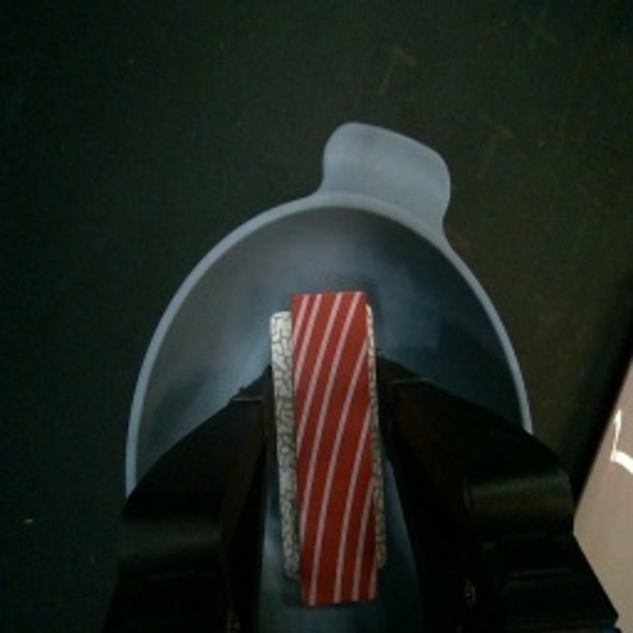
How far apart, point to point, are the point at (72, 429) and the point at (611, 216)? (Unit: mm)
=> 232
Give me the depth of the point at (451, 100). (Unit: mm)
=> 159
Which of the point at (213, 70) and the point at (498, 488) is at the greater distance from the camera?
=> point at (213, 70)
